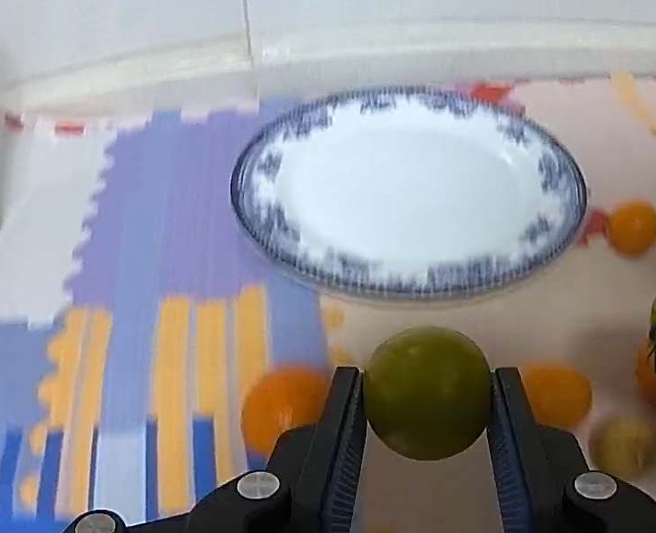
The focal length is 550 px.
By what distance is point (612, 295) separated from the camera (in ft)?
0.850

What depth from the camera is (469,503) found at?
19.2cm

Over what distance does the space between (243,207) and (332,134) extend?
0.101 metres

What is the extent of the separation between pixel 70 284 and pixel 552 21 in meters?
0.416

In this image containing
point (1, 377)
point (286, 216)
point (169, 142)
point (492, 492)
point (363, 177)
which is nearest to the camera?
point (492, 492)

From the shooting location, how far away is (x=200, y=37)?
0.389m

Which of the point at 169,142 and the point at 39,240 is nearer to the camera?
the point at 39,240

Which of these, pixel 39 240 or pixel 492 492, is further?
pixel 39 240

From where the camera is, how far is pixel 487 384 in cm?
10.9

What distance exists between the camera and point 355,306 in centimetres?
27.1

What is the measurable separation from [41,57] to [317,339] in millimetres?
326

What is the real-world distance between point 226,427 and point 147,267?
4.58 inches

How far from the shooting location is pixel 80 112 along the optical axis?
39.9 centimetres

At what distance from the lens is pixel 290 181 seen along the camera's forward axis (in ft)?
1.117

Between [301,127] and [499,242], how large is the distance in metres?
0.169

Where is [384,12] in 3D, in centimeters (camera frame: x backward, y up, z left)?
(-39.1, 19.6, -3.9)

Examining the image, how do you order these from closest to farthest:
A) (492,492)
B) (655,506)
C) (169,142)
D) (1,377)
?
(655,506) → (492,492) → (1,377) → (169,142)

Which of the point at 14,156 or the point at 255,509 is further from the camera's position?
the point at 14,156

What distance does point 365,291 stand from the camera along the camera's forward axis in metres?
0.259

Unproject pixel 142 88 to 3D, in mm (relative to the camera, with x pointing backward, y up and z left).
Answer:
(-396, 135, 149)

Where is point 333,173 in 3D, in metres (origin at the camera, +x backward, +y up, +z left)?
(-0.348, 0.059, -0.003)

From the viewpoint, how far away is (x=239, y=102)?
1.355 feet

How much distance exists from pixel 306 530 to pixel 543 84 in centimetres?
43.4
